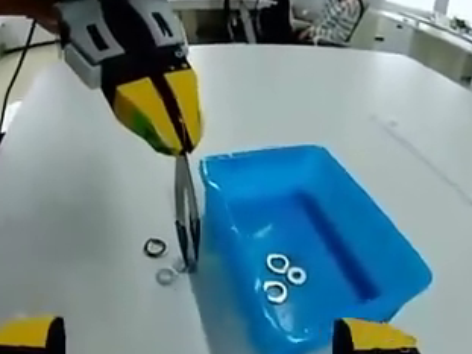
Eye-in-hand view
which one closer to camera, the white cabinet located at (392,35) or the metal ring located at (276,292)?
the metal ring
